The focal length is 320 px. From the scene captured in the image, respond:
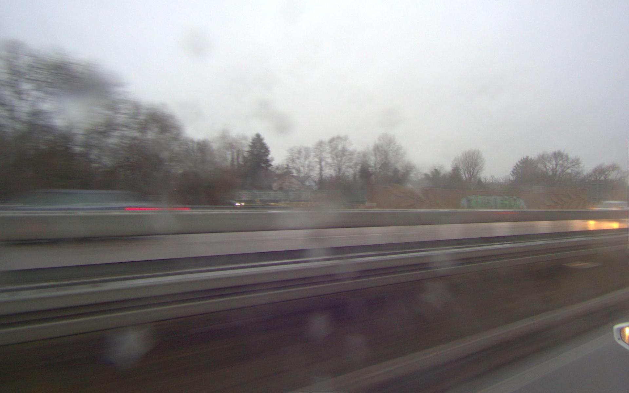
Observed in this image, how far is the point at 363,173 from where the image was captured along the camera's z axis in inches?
3084

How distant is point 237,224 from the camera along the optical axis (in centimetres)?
303

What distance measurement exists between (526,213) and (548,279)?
121 centimetres

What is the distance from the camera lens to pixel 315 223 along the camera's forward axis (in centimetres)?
343

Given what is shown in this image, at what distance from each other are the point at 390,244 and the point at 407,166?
254ft

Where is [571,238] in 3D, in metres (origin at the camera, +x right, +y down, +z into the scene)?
(4.57, 0.69, 5.79)

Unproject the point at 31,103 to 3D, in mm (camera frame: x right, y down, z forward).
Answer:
(-21731, -6984, 24558)

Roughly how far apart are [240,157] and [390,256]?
40.7 m

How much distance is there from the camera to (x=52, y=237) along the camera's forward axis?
234cm

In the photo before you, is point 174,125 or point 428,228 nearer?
point 428,228

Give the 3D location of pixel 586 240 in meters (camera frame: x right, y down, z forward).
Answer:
(5.19, 0.78, 6.21)

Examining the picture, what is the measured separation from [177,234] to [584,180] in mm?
61787

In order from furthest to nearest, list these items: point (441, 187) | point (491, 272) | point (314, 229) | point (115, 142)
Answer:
point (441, 187), point (115, 142), point (491, 272), point (314, 229)

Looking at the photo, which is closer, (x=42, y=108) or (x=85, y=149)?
(x=85, y=149)

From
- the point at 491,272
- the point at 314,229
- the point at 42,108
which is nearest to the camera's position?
the point at 314,229

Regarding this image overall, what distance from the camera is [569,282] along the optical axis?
219 inches

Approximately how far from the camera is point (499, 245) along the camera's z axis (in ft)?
16.3

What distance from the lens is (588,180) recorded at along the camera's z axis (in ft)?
158

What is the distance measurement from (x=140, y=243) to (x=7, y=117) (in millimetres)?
35589

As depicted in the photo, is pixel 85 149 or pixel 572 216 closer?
pixel 572 216

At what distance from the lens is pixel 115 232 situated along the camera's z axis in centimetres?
255

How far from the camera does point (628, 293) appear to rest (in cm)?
537

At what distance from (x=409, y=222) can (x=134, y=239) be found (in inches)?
122
